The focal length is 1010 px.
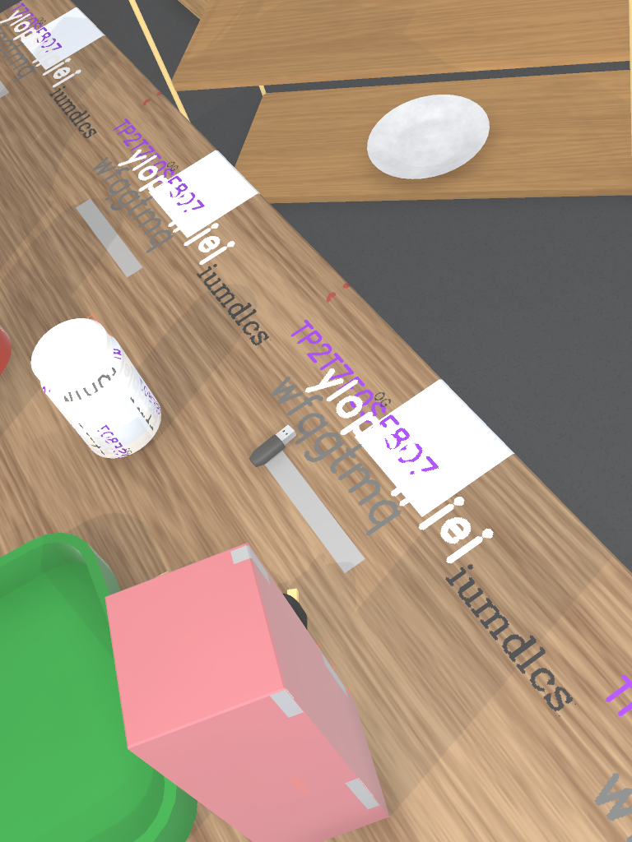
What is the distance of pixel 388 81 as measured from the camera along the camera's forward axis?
202.7cm

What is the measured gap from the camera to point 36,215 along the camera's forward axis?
3.117 feet

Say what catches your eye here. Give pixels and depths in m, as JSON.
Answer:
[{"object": "box", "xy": [241, 702], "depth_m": 0.399}]

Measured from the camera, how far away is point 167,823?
21.83 inches

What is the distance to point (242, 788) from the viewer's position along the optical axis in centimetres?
46.7

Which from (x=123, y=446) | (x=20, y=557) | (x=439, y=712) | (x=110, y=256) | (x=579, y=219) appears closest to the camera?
(x=439, y=712)

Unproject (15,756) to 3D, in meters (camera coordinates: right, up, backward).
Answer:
(-0.189, -0.211, -0.634)

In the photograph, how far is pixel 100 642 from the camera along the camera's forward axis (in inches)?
26.17

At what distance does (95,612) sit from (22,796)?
0.12 m

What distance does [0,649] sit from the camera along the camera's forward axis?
683mm

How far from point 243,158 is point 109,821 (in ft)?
5.19

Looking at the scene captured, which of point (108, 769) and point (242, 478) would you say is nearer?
point (108, 769)

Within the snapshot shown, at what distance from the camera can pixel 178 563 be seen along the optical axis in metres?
0.69

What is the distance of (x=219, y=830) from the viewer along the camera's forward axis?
22.72 inches

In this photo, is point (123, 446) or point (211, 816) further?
point (123, 446)

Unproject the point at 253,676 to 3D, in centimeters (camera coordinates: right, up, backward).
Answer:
(-2.5, -10.2, -40.4)

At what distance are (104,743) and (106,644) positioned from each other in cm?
6.6

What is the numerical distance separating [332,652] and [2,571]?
0.24 m
